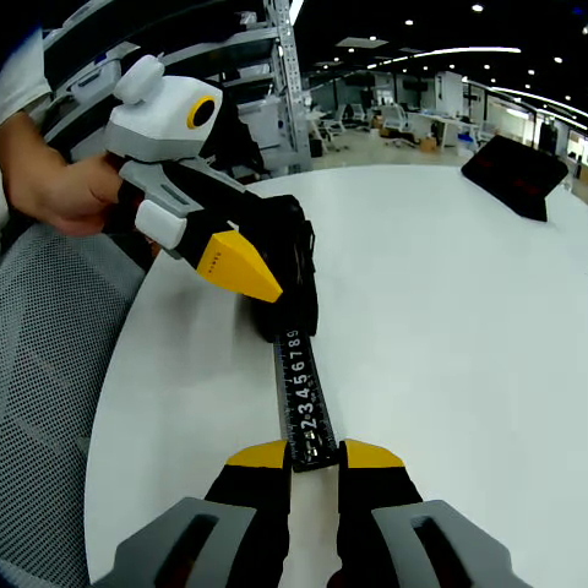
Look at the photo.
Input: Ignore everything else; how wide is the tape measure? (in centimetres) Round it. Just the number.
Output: 2
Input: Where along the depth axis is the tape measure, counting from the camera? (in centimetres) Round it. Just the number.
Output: 12
